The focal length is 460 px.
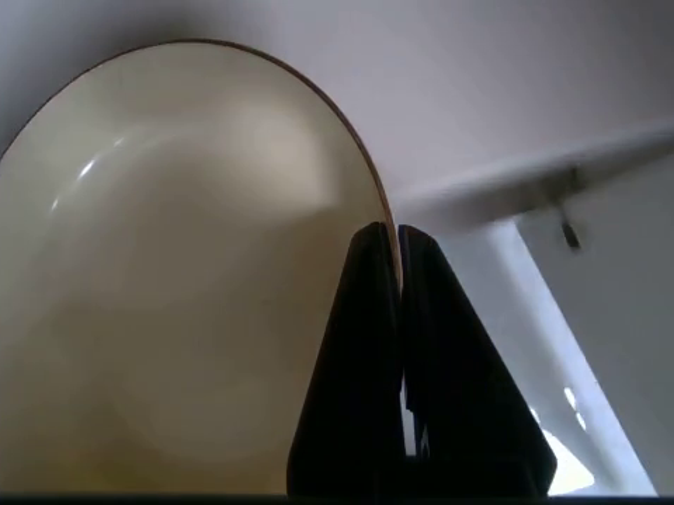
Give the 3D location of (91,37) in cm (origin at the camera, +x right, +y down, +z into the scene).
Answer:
(-10.3, -9.1, 19.9)

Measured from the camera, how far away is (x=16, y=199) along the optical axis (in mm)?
175

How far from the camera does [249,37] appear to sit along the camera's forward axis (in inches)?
7.65

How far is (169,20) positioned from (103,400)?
15.6 centimetres

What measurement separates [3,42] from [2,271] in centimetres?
10.1

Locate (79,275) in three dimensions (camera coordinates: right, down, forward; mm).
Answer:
(-98, 9, 180)

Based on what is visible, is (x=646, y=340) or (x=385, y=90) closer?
(x=385, y=90)

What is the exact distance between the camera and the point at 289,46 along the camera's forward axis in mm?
192

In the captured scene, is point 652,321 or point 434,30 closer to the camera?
point 434,30

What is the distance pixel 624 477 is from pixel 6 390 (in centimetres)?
67.8

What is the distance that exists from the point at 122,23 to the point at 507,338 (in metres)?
0.551

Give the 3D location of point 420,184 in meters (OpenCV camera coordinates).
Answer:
(0.035, -0.028, 0.191)

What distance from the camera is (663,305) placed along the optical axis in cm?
29.9

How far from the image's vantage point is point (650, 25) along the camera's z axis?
182 millimetres

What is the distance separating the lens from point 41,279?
178 mm

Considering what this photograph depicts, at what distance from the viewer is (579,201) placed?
345 mm

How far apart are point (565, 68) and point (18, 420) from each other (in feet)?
0.809

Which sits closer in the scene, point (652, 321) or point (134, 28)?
point (134, 28)

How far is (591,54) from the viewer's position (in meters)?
0.185

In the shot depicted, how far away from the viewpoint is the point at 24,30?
0.199 metres

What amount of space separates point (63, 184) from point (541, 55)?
0.644ft
